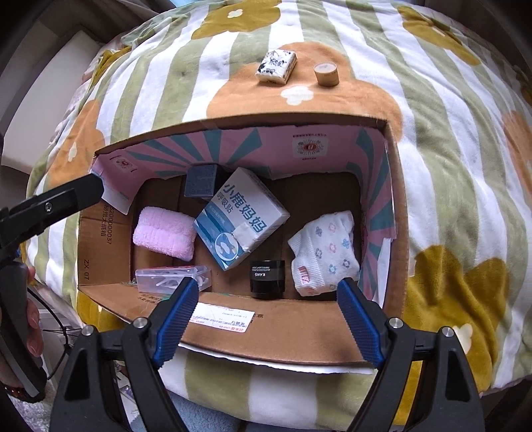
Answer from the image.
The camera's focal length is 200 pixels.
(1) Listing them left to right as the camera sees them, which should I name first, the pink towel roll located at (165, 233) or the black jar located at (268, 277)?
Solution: the pink towel roll
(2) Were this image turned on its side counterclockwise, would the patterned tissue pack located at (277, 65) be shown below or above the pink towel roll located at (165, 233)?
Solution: above
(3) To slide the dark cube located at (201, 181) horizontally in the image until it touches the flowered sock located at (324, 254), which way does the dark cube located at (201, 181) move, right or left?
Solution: right
